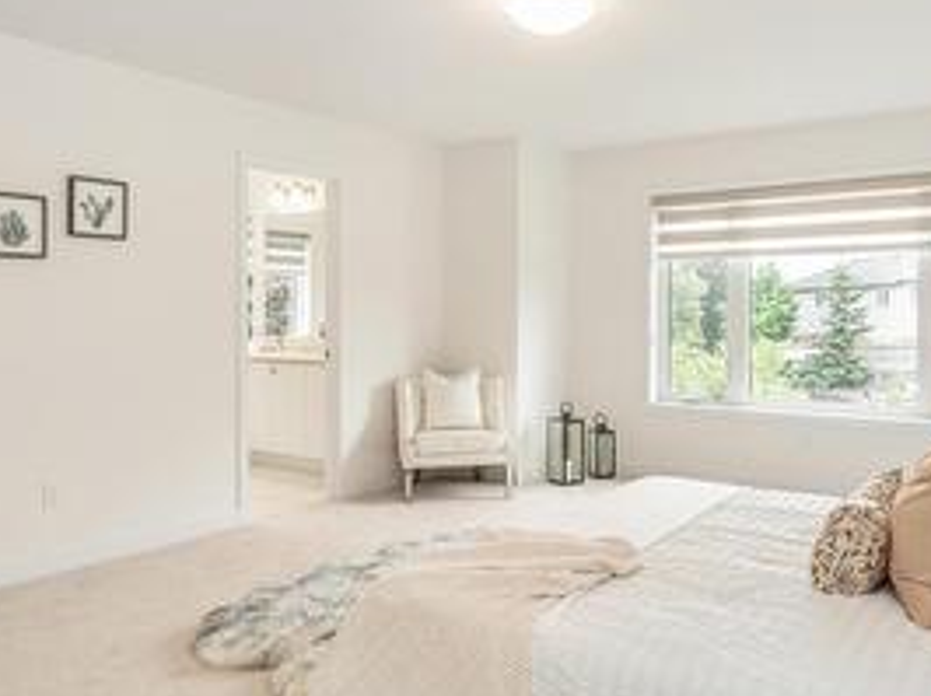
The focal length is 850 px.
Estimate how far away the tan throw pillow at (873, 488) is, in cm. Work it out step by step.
Edge pixels: (846, 501), (904, 469)
True span ≈ 17.9 cm
Span in pixels = √((904 − 846)² + (501 − 469)²) = 66 px
Distance = focal length × true span ÷ span in pixels = 850 × 17.9 ÷ 66 = 230.5 cm
